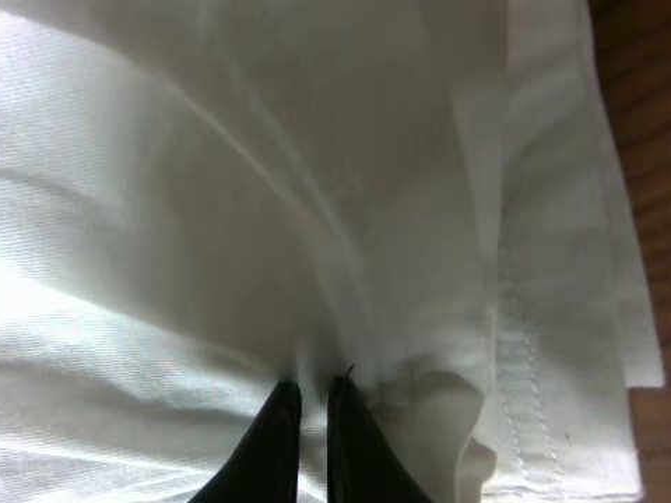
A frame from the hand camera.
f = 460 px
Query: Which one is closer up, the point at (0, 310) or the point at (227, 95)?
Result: the point at (227, 95)
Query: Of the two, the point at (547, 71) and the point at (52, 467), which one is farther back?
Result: the point at (52, 467)
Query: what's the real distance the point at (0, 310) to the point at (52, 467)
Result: 1.8 inches
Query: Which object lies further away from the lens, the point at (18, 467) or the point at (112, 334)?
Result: the point at (18, 467)
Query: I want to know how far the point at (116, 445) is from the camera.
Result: 4.1 inches
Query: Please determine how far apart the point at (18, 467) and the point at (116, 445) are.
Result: 1.3 inches
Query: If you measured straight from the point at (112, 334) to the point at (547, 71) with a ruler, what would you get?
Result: 3.6 inches
